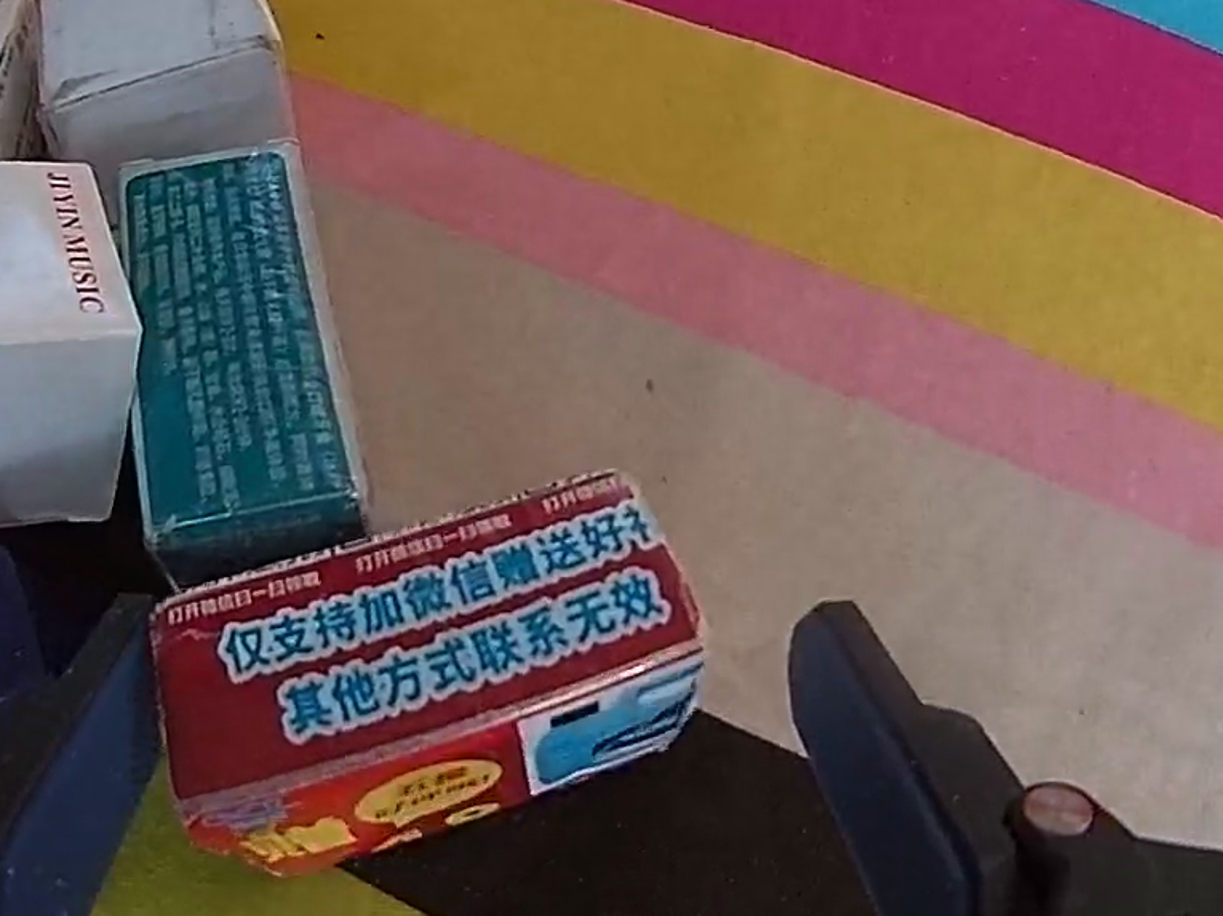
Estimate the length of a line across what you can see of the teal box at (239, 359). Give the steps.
Real size ~ 2.9 cm
Opposite edges: (137, 376), (338, 343)
Apparent size = sqrt((338 - 137)**2 + (376 - 343)**2) = 204 px
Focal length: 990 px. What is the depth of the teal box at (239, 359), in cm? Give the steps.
Distance = focal length * real size / apparent size = 990 * 2.9 / 204 = 14.1 cm
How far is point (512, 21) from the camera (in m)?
0.205
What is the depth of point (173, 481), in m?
0.121
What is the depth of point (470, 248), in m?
0.177
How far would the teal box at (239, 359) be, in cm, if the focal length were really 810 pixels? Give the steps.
Distance = focal length * real size / apparent size = 810 * 2.9 / 204 = 11.5 cm
